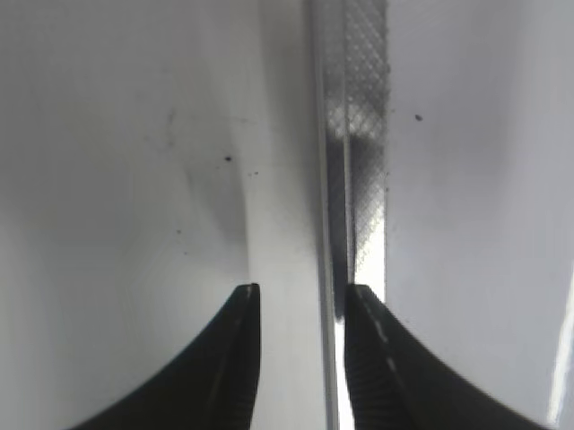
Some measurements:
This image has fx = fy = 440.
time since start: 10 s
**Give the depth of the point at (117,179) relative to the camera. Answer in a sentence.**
The distance from the camera to the point at (117,179) is 119 millimeters.

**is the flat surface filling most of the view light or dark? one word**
light

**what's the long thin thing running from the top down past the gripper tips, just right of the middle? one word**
strip

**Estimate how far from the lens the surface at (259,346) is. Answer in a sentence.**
Measured from the camera, the surface at (259,346) is 114 millimeters away.

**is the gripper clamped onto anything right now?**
it doesn't look like it, the two dark fingertips are apart with a gap between them.

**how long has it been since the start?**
10 seconds

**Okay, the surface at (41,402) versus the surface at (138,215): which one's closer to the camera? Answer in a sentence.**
The nearer to the camera, of the surface at (41,402) and the surface at (138,215), is the surface at (138,215).

